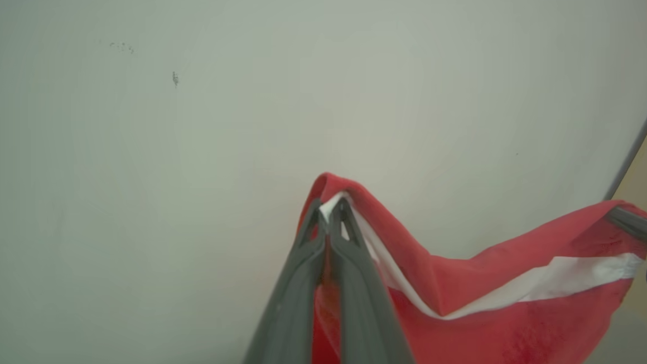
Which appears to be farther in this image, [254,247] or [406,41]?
[406,41]

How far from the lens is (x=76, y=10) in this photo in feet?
0.677

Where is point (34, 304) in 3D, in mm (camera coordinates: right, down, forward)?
(-221, 93, 187)

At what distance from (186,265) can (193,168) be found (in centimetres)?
9.2

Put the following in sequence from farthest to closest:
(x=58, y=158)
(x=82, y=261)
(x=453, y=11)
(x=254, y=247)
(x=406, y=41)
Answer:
(x=453, y=11) > (x=406, y=41) > (x=254, y=247) > (x=82, y=261) > (x=58, y=158)

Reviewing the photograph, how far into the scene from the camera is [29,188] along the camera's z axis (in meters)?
0.171

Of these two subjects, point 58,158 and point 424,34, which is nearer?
point 58,158

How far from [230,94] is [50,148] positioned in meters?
0.127

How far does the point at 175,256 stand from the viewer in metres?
0.235

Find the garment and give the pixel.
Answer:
(468, 320)

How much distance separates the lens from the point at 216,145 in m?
0.229

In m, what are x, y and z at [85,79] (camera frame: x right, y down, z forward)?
(-0.169, -0.073, 0.189)

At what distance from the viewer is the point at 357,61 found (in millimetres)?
277

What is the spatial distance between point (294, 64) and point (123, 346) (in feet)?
0.993

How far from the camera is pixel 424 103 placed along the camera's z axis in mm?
356

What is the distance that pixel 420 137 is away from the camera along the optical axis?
1.209 feet

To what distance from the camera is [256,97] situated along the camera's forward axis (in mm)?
236

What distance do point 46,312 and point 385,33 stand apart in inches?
15.62
